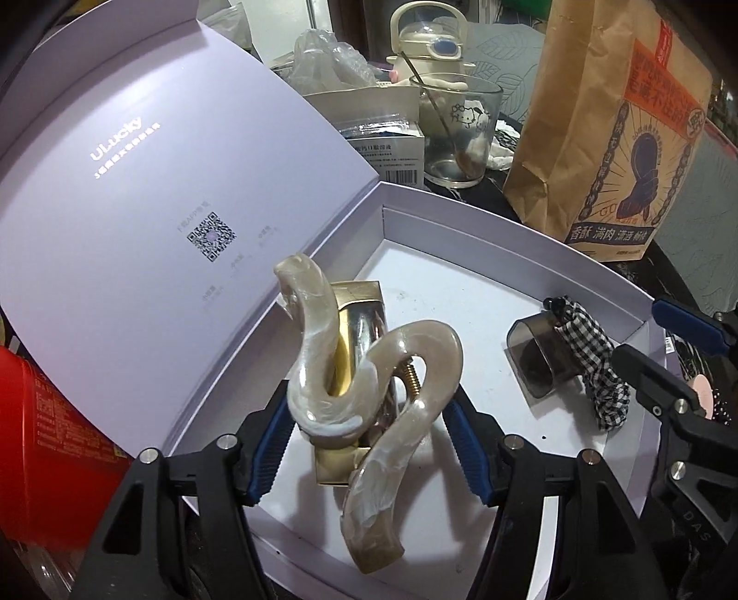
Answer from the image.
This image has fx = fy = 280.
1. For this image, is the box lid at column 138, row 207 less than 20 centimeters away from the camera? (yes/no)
Yes
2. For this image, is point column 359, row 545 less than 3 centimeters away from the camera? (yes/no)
No
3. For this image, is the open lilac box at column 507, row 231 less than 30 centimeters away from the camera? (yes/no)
Yes
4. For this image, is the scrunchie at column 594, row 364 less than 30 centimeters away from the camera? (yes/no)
Yes
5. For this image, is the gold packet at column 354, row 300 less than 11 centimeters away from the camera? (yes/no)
No
